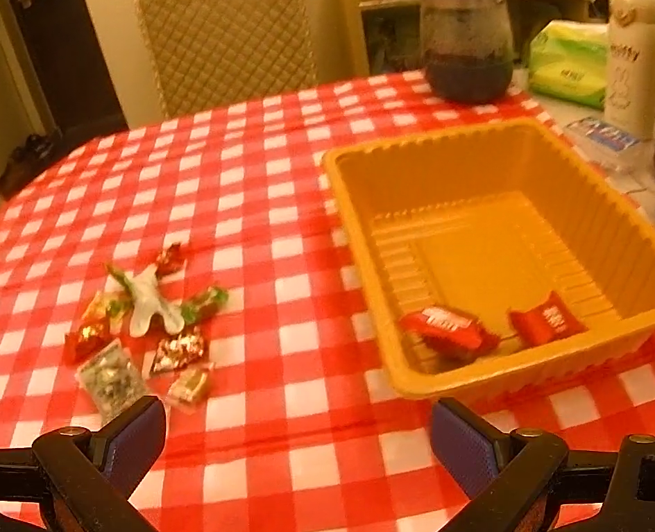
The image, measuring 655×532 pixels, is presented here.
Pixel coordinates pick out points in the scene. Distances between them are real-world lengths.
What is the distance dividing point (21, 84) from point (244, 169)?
9.758 ft

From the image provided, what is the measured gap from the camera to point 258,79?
128.9cm

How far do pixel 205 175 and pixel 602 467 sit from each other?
0.57 meters

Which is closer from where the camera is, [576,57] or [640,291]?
[640,291]

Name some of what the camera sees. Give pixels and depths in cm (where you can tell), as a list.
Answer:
- dark glass jar [465, 36]
- orange plastic basket [645, 245]: 31.3 cm
- white bottle [631, 57]: 47.6 cm
- green tissue pack [568, 61]: 61.5 cm

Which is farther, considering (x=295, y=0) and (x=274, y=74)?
(x=274, y=74)

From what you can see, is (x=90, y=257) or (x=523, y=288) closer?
(x=523, y=288)

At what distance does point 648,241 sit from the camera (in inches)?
12.26

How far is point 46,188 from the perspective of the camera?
2.226ft

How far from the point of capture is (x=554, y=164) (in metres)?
0.42

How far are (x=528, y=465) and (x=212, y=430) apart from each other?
27.7 cm

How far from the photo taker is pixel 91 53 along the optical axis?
2.79 meters

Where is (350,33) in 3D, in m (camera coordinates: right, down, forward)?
(0.064, -0.603, 1.256)

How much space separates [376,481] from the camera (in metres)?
0.28

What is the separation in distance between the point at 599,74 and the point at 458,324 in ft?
1.63

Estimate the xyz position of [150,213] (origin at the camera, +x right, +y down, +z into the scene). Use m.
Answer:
(-0.198, -0.060, 0.559)

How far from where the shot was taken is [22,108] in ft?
9.14

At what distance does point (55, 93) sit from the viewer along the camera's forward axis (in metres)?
2.94
